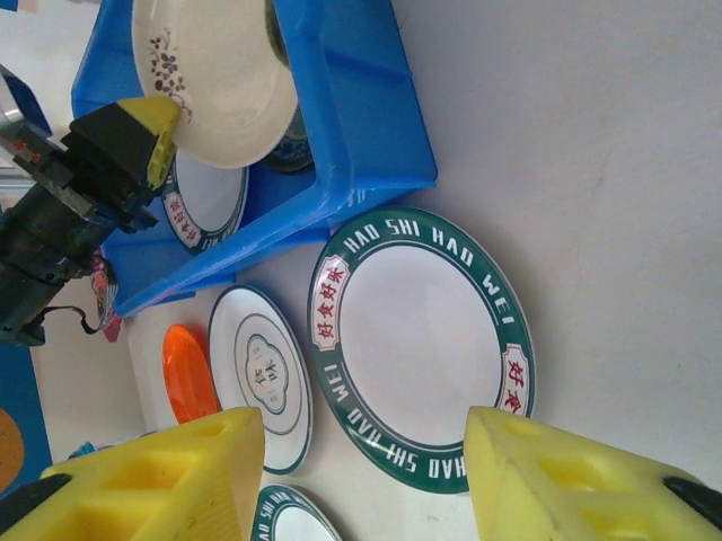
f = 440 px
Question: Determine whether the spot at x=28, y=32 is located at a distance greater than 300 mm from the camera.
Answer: yep

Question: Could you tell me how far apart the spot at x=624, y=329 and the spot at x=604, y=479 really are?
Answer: about 157 mm

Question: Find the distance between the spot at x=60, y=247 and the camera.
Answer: about 295 mm

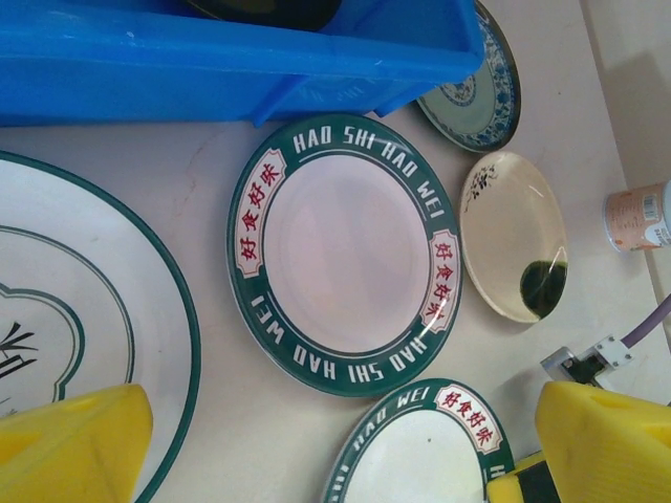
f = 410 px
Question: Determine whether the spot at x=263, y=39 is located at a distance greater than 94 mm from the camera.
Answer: yep

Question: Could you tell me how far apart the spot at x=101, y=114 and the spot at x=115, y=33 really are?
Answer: about 85 mm

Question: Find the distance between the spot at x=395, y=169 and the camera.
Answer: about 297 mm

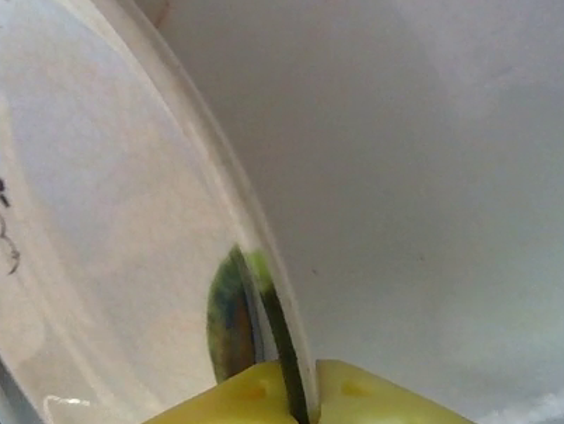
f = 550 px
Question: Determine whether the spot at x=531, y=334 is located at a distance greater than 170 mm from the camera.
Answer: nope

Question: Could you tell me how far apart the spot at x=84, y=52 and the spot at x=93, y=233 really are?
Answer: about 46 mm

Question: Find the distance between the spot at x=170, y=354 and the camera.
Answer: about 138 mm

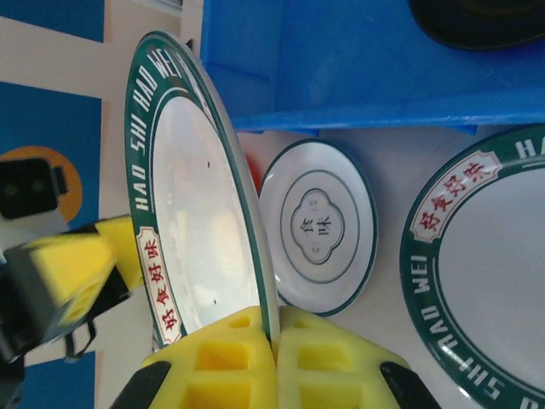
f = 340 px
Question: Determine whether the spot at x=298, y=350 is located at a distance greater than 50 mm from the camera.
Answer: yep

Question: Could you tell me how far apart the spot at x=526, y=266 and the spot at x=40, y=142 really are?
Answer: about 729 mm

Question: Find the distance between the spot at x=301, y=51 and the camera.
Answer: about 365 mm

